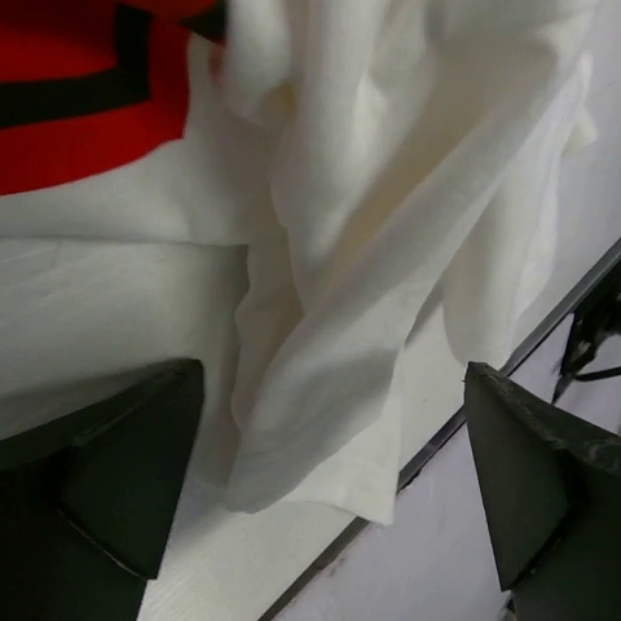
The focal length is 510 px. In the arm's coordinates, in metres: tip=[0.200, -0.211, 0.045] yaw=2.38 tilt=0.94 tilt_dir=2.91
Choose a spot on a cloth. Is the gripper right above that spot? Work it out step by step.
Cloth: at (374, 142)
Spot straight below the gripper: (330, 372)
Error right in the picture ≈ -0.017 m (measured in the arm's xy plane; from this camera angle, the point appears right of the landing spot)
Error up in the picture ≈ 0.069 m
Picture right, in the arm's axes = (cos(yaw), sin(yaw)) = (cos(2.38), sin(2.38)) = (-0.724, 0.690)
Picture up, in the arm's axes = (-sin(yaw), cos(yaw)) = (-0.690, -0.724)
Move = error right · picture right + error up · picture up = -0.017 · (-0.724, 0.690) + 0.069 · (-0.690, -0.724) = (-0.035, -0.062) m
Target = tip + move = (0.200, -0.211) + (-0.035, -0.062) = (0.165, -0.273) m
Distance to move = √((-0.035)² + (-0.062)²) = 0.071 m
Lined up (within 0.02 m)? 0.071 ≥ 0.02, so no
